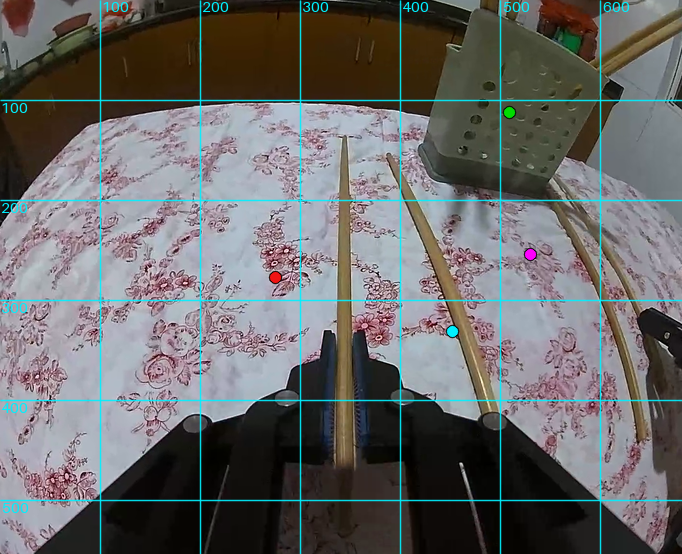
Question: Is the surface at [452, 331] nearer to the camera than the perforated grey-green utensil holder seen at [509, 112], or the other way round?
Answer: surface at [452, 331]

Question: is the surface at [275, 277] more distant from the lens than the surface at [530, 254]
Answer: No.

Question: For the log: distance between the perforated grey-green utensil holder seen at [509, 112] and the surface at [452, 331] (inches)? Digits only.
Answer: 6.6

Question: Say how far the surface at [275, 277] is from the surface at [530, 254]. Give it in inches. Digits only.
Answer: 6.9

